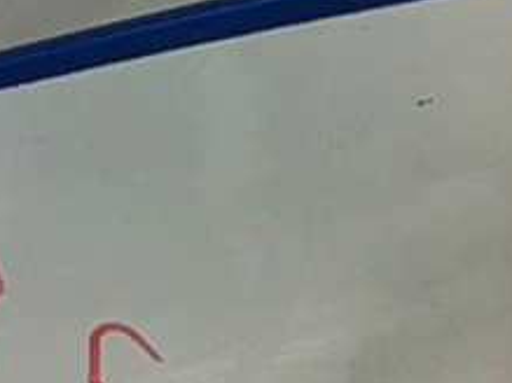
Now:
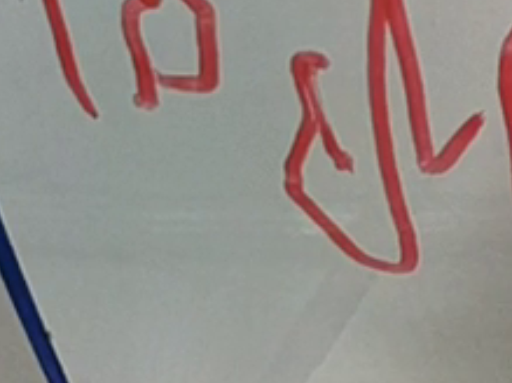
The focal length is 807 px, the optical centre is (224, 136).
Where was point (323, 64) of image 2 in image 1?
out of view
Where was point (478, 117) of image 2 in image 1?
out of view
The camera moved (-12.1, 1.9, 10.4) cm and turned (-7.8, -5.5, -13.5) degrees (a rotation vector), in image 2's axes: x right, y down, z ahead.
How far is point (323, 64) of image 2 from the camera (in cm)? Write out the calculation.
Same point in image 1: out of view, so can't triangulate
Depth by eye ≈ 10.5 cm
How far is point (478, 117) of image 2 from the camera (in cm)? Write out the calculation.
Same point in image 1: out of view, so can't triangulate
Depth by eye ≈ 10.0 cm
